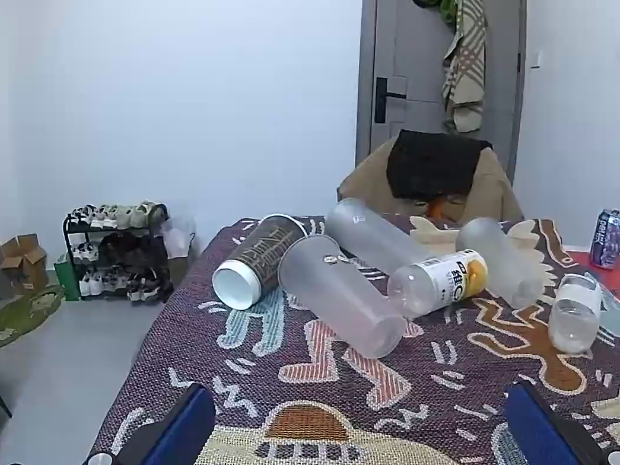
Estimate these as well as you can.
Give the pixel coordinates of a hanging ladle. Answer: Not visible.
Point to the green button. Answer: No green button visible.
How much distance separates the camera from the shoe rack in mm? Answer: 1666 mm.
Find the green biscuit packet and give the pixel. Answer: Not found.
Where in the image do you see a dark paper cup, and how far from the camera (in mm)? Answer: <256, 266>, 422 mm
